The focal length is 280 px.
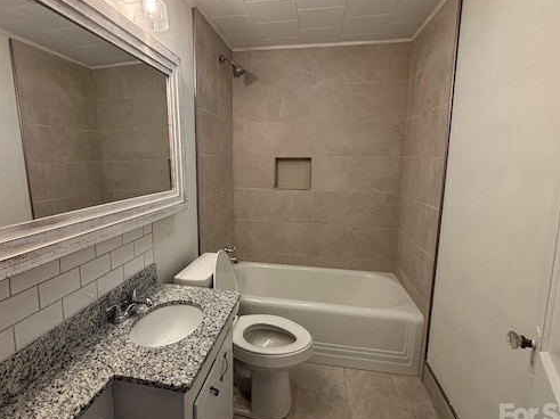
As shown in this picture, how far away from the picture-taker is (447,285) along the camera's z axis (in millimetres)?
1766

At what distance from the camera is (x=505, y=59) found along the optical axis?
1259mm

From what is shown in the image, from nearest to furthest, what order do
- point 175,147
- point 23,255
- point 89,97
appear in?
point 23,255 → point 89,97 → point 175,147

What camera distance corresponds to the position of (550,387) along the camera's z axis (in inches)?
33.7

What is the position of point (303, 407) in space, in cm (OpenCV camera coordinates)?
(13, 120, 181)

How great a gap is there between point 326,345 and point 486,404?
3.23ft

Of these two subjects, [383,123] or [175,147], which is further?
[383,123]

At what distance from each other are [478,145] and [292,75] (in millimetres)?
1644

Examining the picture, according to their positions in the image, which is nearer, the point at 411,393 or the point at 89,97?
the point at 89,97

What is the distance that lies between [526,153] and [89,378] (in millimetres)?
1662

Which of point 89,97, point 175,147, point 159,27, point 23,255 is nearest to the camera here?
point 23,255

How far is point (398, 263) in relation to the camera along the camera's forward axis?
105 inches

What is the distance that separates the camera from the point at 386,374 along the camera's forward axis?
217cm

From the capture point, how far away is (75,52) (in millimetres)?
894

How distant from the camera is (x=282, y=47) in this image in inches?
98.0

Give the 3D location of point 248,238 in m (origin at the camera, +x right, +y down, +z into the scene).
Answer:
(-0.35, 0.28, 2.85)

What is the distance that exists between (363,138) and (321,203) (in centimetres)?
69

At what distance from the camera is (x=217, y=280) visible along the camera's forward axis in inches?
68.9

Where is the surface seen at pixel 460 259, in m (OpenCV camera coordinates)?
(0.93, 0.25, 1.62)

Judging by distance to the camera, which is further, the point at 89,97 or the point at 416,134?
the point at 416,134

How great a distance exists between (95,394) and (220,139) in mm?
1919

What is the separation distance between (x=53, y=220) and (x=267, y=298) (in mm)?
1649

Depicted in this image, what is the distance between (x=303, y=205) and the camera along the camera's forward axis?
2.75 meters
